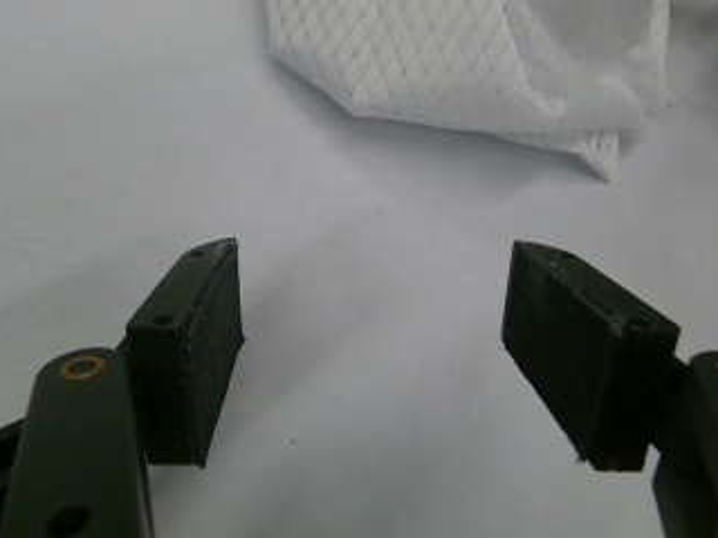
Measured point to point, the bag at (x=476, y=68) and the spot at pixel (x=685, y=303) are 0.12 m apart.
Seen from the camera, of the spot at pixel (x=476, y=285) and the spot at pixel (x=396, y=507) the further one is the spot at pixel (x=476, y=285).
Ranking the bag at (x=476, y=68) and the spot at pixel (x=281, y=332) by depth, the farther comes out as the bag at (x=476, y=68).
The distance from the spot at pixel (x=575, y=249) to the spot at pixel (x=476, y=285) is 0.05 m.
